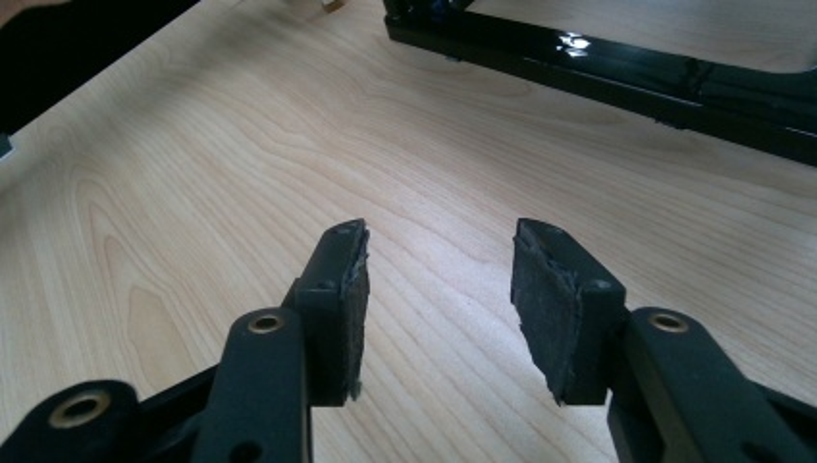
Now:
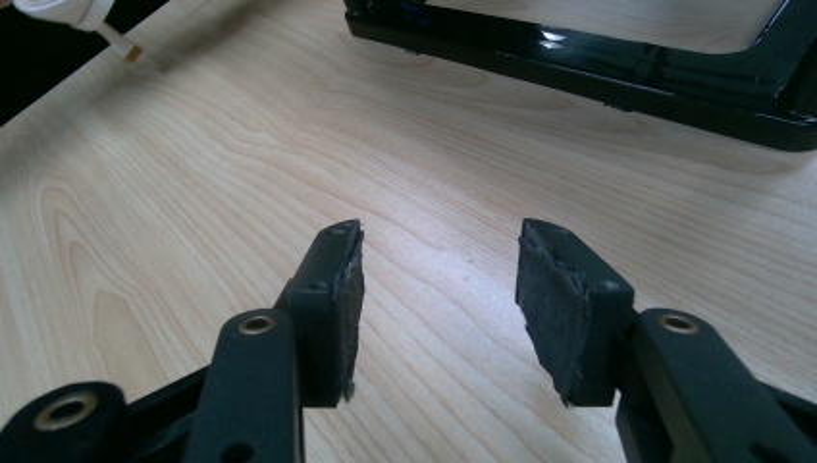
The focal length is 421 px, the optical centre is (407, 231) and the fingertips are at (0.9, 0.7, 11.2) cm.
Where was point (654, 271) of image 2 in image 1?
[710, 296]
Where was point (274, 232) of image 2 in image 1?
[311, 236]
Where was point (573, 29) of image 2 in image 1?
[614, 41]
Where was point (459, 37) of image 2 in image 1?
[502, 46]
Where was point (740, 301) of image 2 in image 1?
[807, 334]
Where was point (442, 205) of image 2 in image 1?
[485, 217]
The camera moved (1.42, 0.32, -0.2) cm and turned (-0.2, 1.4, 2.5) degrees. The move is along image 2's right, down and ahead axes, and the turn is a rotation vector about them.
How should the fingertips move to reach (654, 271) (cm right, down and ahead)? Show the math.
Match in image 1: (710, 296)
Lens distortion: small
With the camera's turn undone = (710, 296) rotated by (0.2, -1.4, -2.5) degrees = (697, 281)
Disparity in x = 697 − 654 = 43 px
Pixels from centre = 697 − 407 = 290 px
Depth = (focal length × move right − pixels from centre × move ahead) ÷ disparity = (421 × 1.42 − 290 × (-0.2)) ÷ 43 = (597.82 − (-58)) ÷ 43 = 655.82 ÷ 43 = 15.3 cm
Right of the camera = (x − centre x) × depth ÷ focal length = (654 − 407) × 15.3 ÷ 421 = 9.0 cm
Down from the camera = (y − centre y) × depth ÷ focal length = (271 − 231) × 15.3 ÷ 421 = 1.5 cm
Offset = (right, down, depth) − fingertips = (9.0, 1.5, 15.3) − (0.9, 0.7, 11.2) = (8.1, 0.8, 4.1) cm
Between the fingers? no
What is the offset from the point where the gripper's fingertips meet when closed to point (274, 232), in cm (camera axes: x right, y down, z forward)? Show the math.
Match in image 1: (311, 236)
Lens distortion: small
With the camera's turn undone = (311, 236) rotated by (0.2, -1.4, -2.5) degrees = (300, 239)
Disparity in x = 300 − 274 = 26 px
Pixels from centre = 300 − 407 = -107 px
Depth = (focal length × move right − pixels from centre × move ahead) ÷ disparity = (421 × 1.42 − (-107) × (-0.2)) ÷ 26 = (597.82 − 21.4) ÷ 26 = 576.42 ÷ 26 = 22.2 cm
Right of the camera = (x − centre x) × depth ÷ focal length = (274 − 407) × 22.2 ÷ 421 = -7.0 cm
Down from the camera = (y − centre y) × depth ÷ focal length = (232 − 231) × 22.2 ÷ 421 = 0.1 cm
Offset = (right, down, depth) − fingertips = (-7.0, 0.1, 22.2) − (0.9, 0.7, 11.2) = (-7.9, -0.6, 11.0) cm
Between the fingers? no
